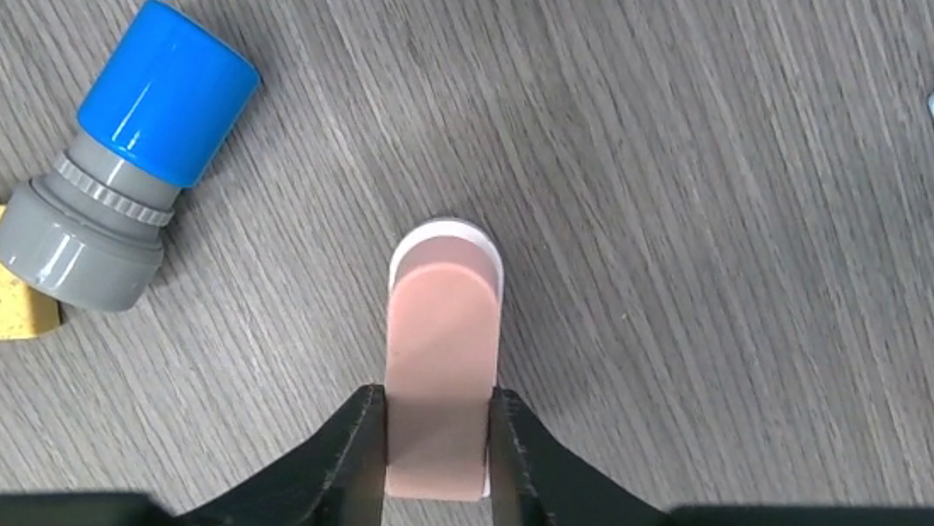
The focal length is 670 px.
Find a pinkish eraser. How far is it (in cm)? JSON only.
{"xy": [444, 264], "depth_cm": 12.7}
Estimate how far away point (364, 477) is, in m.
0.101
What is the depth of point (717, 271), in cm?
16.9
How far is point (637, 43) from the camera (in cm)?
15.7
